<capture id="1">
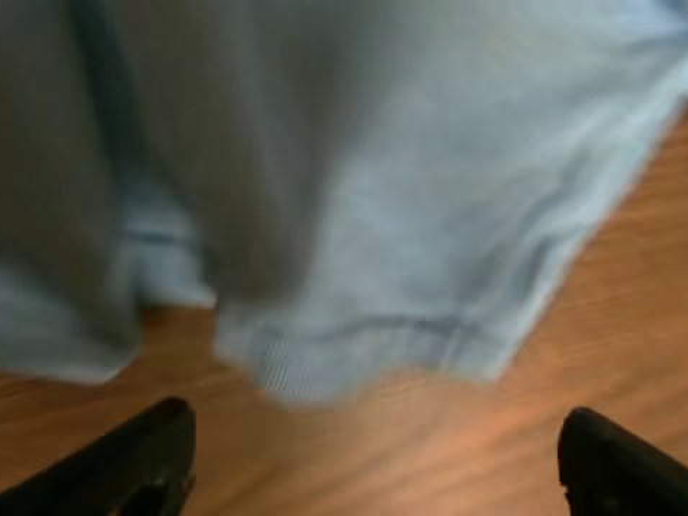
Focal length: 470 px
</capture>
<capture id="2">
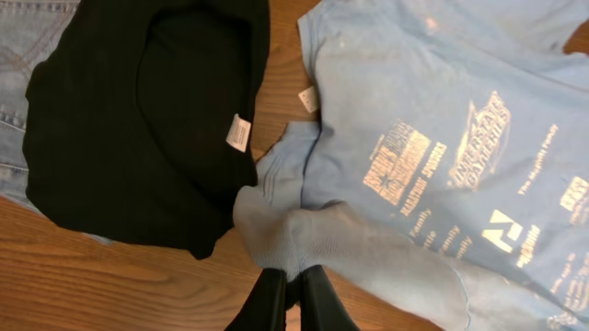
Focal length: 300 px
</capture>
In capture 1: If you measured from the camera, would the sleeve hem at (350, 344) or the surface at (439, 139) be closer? The surface at (439, 139).
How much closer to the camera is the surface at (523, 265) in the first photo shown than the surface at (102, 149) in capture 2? 129 mm.
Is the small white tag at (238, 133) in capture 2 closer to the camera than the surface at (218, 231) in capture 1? No.
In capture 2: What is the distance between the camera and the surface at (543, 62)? 373 mm.
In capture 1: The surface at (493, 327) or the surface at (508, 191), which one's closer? The surface at (508, 191).
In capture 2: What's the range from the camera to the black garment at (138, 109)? 242 mm.
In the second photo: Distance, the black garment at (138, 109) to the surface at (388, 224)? 285 mm.
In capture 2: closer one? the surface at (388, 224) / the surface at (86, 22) The surface at (86, 22).
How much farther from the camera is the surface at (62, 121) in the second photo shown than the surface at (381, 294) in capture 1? 132 mm.
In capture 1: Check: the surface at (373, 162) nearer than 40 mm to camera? No.
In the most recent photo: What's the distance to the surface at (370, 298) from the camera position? 345 mm.
